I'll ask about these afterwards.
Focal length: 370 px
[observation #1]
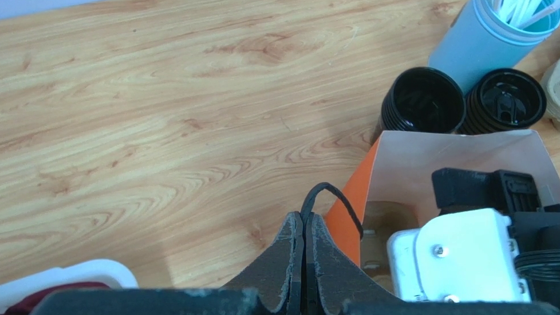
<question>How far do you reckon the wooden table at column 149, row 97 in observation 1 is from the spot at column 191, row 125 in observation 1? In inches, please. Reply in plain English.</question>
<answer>~2.9 inches</answer>
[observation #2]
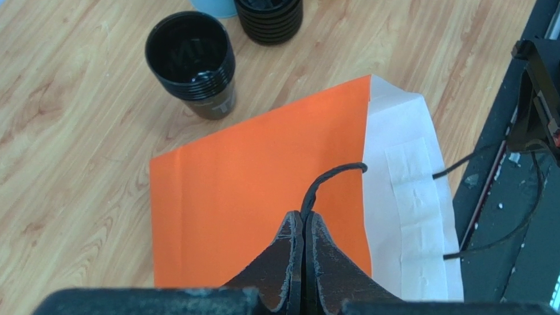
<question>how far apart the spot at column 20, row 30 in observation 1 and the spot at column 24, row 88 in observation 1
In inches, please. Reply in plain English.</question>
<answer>It comes to 3.8 inches.</answer>
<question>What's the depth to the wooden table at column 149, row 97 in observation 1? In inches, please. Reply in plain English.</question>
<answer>21.3 inches, roughly.</answer>
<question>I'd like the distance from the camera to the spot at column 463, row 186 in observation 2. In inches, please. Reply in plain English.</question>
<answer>About 19.2 inches from the camera.</answer>
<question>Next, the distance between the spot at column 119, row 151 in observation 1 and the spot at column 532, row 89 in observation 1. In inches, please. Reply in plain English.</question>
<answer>21.8 inches</answer>
